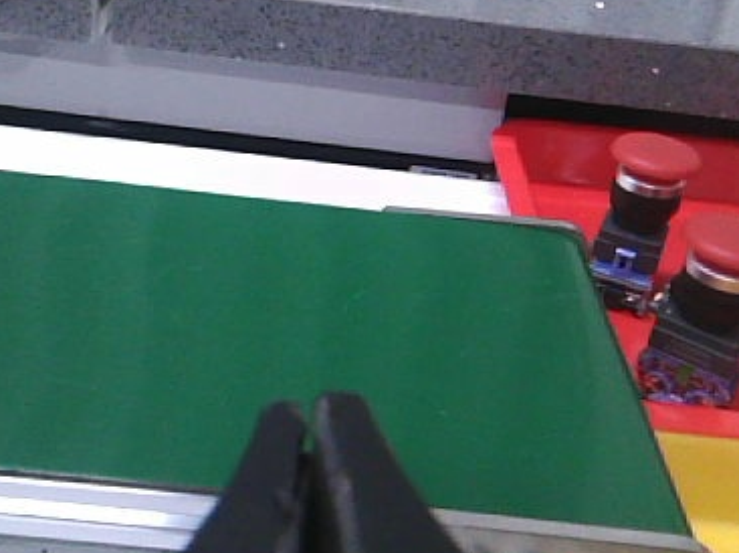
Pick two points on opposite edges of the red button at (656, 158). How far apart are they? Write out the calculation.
True size: about 3.5 cm
Opposite edges: (613, 146), (696, 170)
Size in the image = sqrt((696 - 613)^2 + (170 - 146)^2) = 86 px
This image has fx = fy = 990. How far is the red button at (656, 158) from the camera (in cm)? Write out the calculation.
Distance from the camera = focal length * true size / size in the image = 990 * 3.5 / 86 = 40.3 cm
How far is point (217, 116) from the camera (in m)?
0.56
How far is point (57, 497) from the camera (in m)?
0.25
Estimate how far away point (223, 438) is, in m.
0.26
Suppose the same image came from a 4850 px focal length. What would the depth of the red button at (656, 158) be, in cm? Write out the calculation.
Distance from the camera = focal length * true size / size in the image = 4850 * 3.5 / 86 = 197.4 cm
